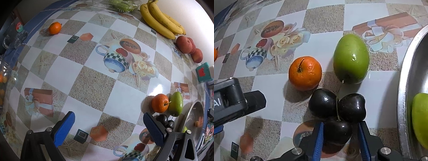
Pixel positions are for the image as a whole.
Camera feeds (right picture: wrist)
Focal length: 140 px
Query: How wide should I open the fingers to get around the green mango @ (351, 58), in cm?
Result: That'd be about 3.5 cm.
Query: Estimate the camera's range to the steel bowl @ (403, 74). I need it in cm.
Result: The camera is 10.7 cm from the steel bowl @ (403, 74).
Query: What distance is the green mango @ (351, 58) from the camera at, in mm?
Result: It's 120 mm away.
